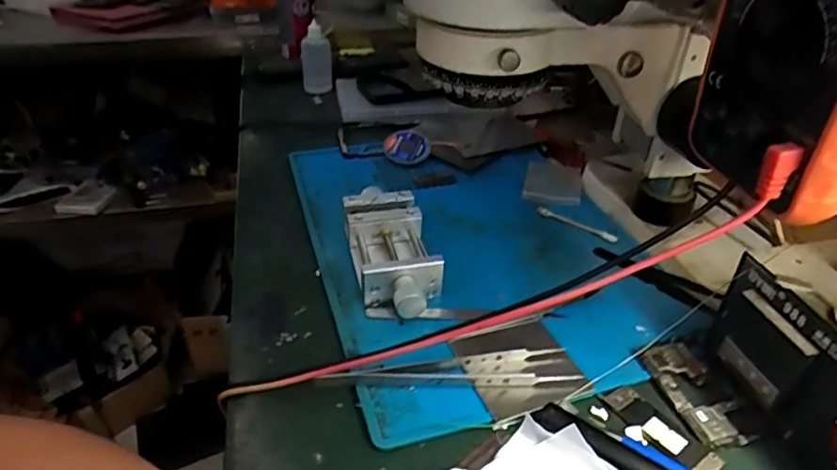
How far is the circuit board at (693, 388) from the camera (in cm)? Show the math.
Edges: (647, 350), (747, 444)
Physical span: about 8.1 cm
Span in pixels = sqrt((747 - 647)^2 + (444 - 350)^2) = 137 px
Focal length: about 570 px
Distance from the camera = focal length * physical span / span in pixels = 570 * 8.1 / 137 = 33.7 cm
